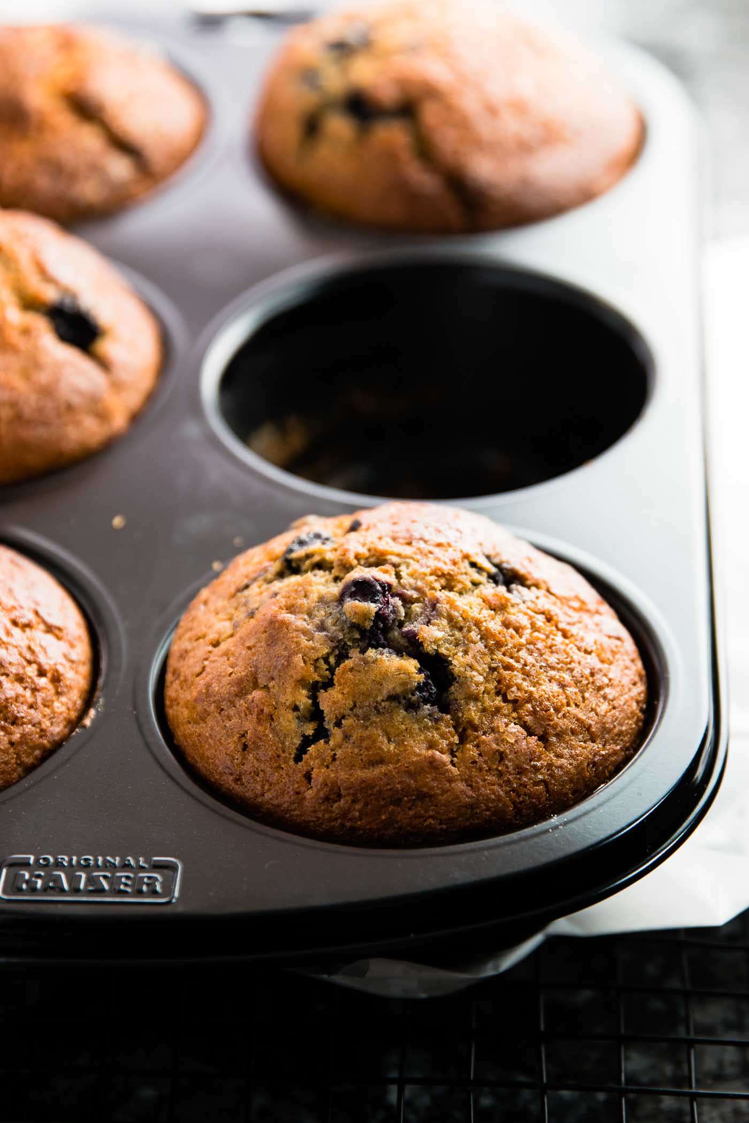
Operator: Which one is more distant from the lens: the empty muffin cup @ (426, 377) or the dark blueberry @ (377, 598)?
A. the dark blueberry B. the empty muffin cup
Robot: B
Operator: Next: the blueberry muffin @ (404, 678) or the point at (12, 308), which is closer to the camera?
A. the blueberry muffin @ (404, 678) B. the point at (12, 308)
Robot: A
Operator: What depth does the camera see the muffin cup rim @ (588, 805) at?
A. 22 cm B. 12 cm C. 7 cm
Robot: A
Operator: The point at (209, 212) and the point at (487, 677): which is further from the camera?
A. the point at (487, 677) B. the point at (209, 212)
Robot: B
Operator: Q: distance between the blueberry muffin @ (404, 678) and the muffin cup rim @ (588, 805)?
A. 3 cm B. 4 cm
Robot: A
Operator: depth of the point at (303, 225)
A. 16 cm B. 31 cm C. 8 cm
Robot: B
